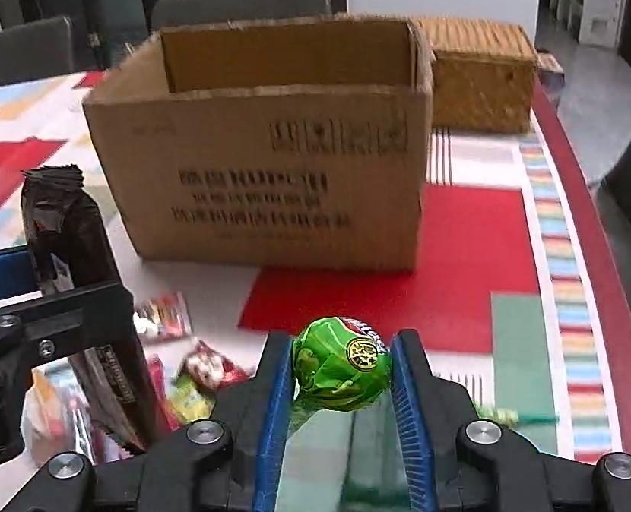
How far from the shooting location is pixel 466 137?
0.485 m

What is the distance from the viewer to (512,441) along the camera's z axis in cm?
7.4

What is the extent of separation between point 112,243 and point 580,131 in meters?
2.157

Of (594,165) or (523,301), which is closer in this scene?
(523,301)

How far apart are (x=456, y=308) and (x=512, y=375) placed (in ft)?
0.214

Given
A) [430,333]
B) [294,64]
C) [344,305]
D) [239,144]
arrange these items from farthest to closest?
[294,64] > [344,305] > [430,333] > [239,144]

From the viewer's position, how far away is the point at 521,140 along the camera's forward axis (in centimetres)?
47.5

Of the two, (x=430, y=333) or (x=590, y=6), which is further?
(x=590, y=6)

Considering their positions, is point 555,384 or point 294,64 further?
point 294,64

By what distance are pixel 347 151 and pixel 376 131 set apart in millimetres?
23

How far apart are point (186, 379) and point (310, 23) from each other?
292mm

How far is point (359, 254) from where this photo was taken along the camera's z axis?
33.9cm

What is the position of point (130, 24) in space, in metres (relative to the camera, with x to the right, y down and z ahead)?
(-0.764, -0.915, 1.622)

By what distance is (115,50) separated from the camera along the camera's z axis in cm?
172.0

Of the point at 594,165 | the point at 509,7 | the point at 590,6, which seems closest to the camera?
the point at 509,7

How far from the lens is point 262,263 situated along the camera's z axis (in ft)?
1.191

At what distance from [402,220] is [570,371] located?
15.4 cm

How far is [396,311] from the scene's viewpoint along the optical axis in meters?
0.323

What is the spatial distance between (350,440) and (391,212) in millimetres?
148

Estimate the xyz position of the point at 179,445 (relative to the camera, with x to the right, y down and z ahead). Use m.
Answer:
(-0.025, 0.034, 0.077)

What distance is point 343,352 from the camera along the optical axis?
0.369ft

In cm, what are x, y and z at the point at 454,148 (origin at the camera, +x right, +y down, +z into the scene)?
(14.7, -11.3, 47.3)

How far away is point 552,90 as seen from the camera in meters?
1.741
